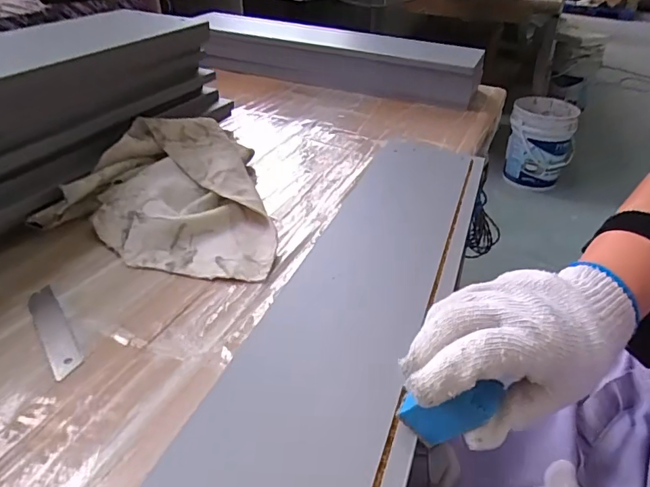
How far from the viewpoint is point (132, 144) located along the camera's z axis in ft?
1.73

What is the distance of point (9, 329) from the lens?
0.37 metres

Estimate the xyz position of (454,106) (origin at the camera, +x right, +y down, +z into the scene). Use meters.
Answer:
(0.228, -0.241, 0.807)

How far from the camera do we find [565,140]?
7.265 ft

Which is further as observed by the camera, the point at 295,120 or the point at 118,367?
the point at 295,120

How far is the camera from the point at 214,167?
20.69 inches

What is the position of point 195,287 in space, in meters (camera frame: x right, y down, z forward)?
(-0.104, 0.035, 0.402)

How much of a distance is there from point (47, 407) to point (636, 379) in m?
0.42

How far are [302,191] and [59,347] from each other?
285 mm

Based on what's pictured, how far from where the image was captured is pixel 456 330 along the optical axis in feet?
0.79

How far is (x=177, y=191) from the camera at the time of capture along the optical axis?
51.6 centimetres

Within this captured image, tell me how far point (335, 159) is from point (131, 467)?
0.43m

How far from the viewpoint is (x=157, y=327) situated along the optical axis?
36.8 cm

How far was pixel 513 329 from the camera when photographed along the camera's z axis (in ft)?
0.77

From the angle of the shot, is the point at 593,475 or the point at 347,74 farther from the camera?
the point at 347,74

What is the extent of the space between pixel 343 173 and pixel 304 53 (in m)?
0.39

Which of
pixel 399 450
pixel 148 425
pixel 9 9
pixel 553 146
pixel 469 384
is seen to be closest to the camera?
pixel 469 384

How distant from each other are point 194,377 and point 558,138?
2.32 m

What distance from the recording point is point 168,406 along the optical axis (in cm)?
31.3

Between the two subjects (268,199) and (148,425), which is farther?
(268,199)

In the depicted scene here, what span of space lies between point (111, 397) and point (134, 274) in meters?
0.12

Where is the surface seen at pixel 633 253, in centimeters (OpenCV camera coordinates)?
(20.6, 0.6, 29.5)

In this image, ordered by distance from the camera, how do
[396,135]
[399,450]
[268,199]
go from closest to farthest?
[399,450] < [268,199] < [396,135]
